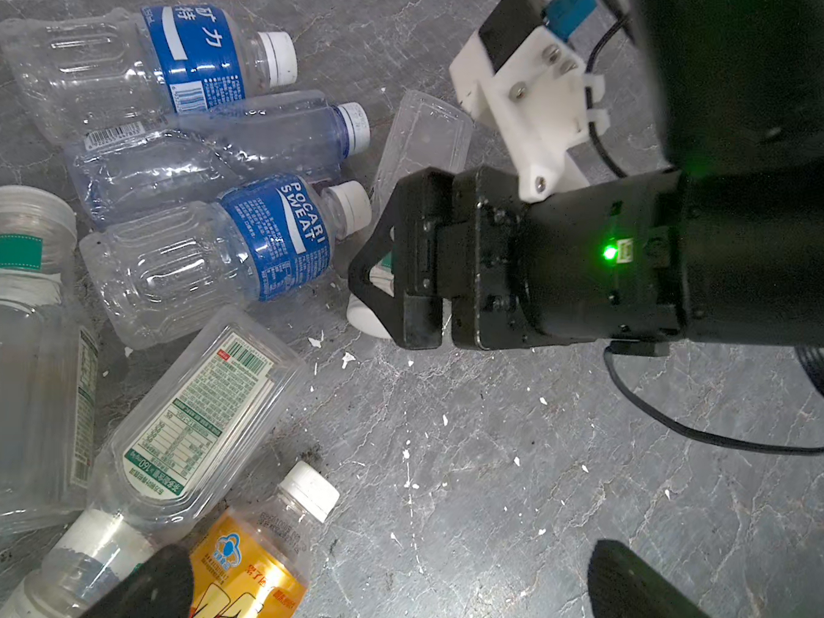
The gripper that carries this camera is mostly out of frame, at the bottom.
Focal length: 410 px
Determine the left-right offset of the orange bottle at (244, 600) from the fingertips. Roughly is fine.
6 centimetres to the left
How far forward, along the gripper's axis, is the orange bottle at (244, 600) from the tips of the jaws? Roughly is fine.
5 centimetres
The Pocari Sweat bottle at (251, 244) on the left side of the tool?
Yes
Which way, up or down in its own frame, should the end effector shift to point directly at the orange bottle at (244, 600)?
Down
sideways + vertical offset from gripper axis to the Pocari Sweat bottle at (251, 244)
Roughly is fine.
7 centimetres to the left and 3 centimetres up
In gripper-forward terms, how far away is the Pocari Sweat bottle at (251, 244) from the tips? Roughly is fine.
16 centimetres
